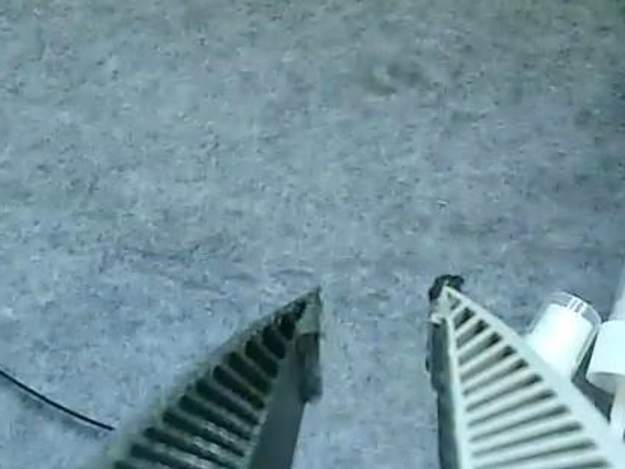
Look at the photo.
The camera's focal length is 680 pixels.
Depth reading at the point at (248, 115)?
Answer:
263 millimetres
whats closer to the camera the point at (517, 42) or the point at (106, 432)
Answer:
the point at (106, 432)
How far away from the viewer does the point at (358, 444) sit?
Answer:
204 millimetres
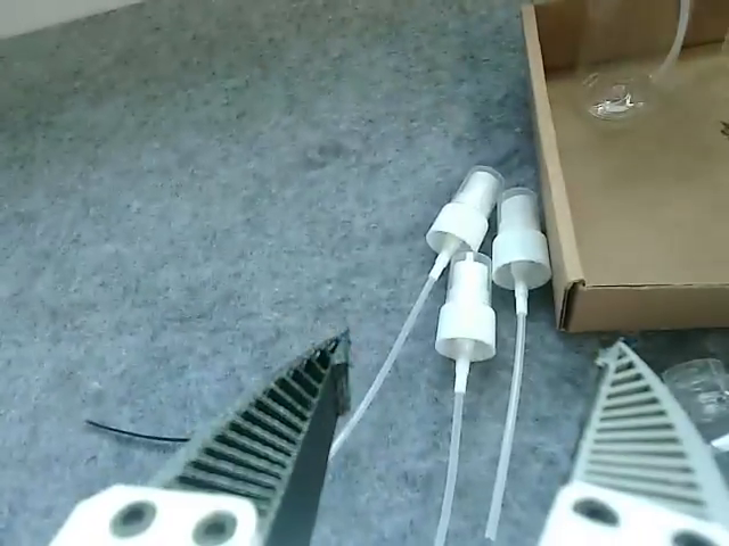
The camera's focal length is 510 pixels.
Depth reading at the point at (607, 487)?
Answer:
80 millimetres
whats closer to the camera the point at (654, 308) or the point at (279, 97)
Answer:
the point at (654, 308)
How far away from the viewer does the point at (51, 529) sit?
Answer:
217 millimetres
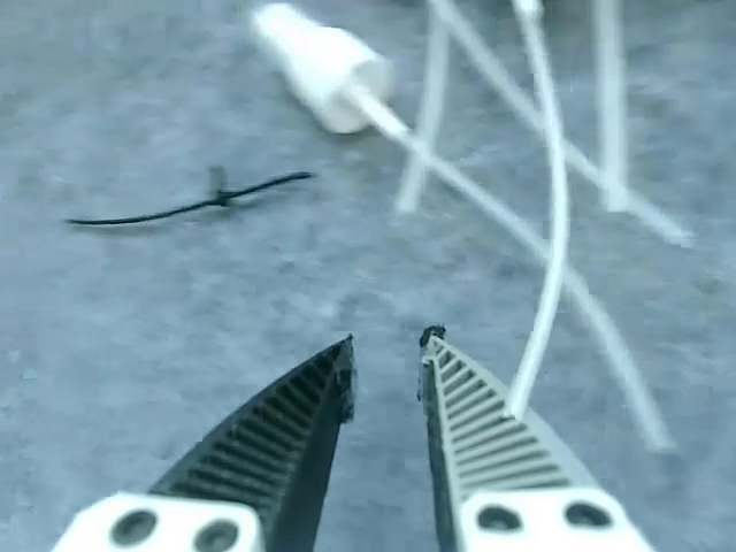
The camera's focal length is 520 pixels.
Depth reading at the point at (700, 528)?
Answer:
112 millimetres
whats closer to the camera the point at (227, 444) or the point at (198, 259)
Answer:
the point at (227, 444)
How far away from the viewer does the point at (552, 322) sit?
Answer:
127 millimetres
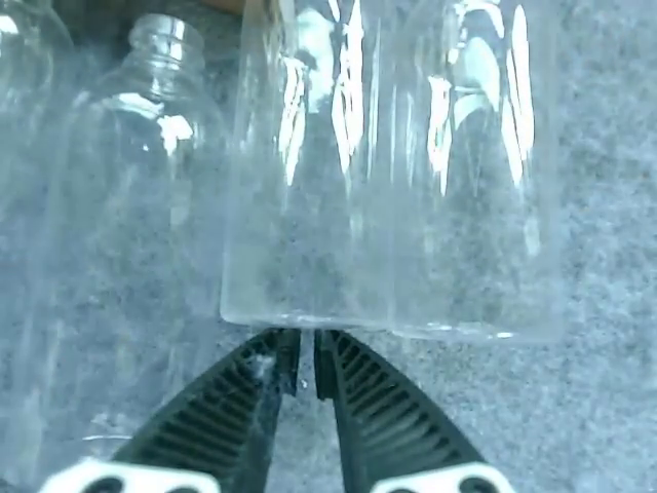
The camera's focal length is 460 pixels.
Depth reading at the bottle near (307, 204)?
Answer:
140 millimetres
whats closer to the camera the point at (195, 306) or the point at (361, 478)
Answer:
the point at (361, 478)
How far away from the viewer does the point at (545, 76) sit?
Answer:
148 millimetres
